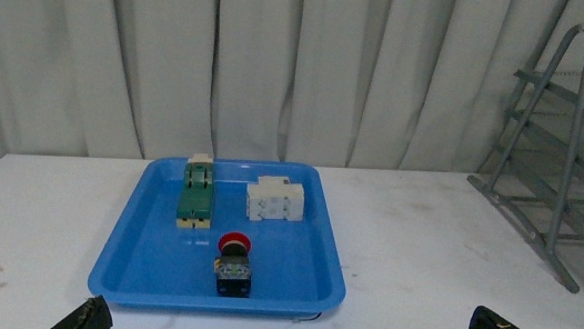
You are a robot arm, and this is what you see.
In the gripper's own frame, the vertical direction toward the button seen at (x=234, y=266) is down.
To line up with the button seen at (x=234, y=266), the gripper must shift left.
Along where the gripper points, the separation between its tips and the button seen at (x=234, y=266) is 30 centimetres.
